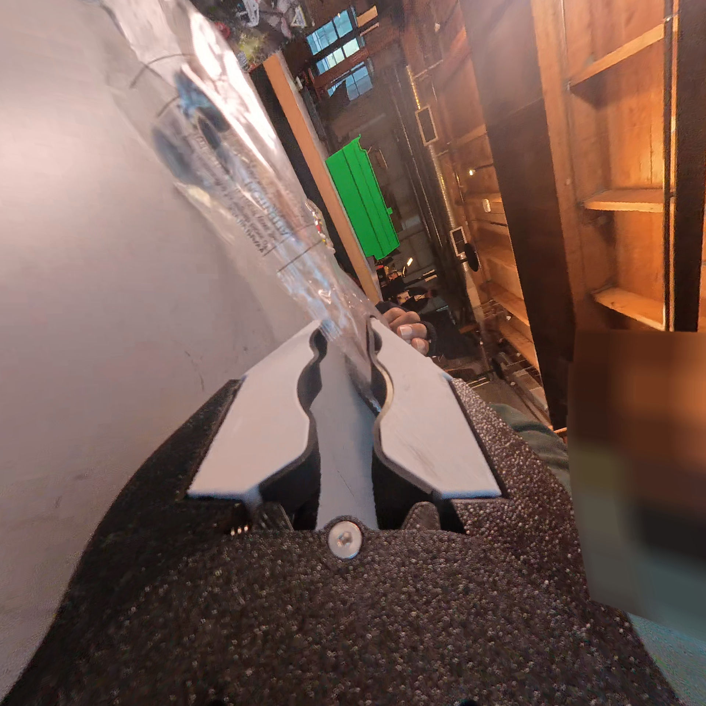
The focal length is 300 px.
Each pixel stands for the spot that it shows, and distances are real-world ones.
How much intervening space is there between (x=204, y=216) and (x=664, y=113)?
3.336 meters

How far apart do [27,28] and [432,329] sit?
1.185ft

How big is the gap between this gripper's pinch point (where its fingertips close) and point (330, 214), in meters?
0.634

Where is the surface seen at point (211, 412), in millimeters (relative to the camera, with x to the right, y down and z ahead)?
(-40, 17, 83)

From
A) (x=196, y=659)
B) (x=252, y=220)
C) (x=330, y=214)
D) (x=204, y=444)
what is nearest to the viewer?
(x=196, y=659)

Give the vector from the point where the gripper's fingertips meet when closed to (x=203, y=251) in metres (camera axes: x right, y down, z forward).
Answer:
(-0.105, -0.057, 0.056)

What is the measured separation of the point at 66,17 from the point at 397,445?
287 mm

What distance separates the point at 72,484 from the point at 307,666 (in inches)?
3.85

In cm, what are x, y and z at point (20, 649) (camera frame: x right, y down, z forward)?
(-8.0, 7.2, 7.2)

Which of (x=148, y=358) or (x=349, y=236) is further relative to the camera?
(x=349, y=236)

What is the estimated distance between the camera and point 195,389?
15.4cm

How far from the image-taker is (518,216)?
3.588 meters

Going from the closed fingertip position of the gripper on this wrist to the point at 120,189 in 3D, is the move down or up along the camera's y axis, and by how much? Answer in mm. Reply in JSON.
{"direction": "up", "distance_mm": 72}

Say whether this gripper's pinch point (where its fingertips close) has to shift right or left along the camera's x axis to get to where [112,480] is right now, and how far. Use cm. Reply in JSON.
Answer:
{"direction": "left", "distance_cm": 8.4}

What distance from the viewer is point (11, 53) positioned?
0.126m

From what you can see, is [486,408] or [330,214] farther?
[330,214]

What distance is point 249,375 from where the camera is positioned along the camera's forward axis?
0.097 metres

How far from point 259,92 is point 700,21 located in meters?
2.886

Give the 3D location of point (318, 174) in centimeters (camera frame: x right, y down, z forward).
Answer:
(-7.5, -39.4, 65.5)

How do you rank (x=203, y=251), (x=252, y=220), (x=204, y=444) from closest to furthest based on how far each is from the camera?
1. (x=204, y=444)
2. (x=252, y=220)
3. (x=203, y=251)

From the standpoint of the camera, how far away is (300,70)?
355.7 centimetres

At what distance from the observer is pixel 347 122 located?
4.718 m

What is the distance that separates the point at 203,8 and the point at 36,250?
496 millimetres

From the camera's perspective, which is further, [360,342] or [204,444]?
[360,342]

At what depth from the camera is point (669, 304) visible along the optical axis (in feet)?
8.651

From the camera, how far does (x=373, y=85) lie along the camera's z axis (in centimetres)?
465.8

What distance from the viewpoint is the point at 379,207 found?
790 millimetres
